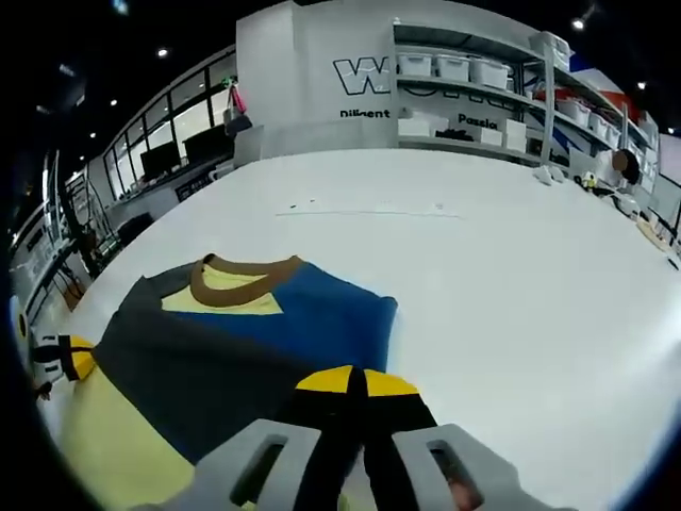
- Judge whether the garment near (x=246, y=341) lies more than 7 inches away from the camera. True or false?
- False.
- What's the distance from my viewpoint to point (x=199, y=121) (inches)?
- 96 inches.
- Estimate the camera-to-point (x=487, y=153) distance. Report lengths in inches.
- Approximately 73 inches.
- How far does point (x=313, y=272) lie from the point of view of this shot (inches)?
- Its depth is about 8 inches.
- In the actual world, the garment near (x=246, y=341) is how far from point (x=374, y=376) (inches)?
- Looks like 4 inches.
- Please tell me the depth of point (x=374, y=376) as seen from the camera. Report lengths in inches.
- Maybe 4 inches.
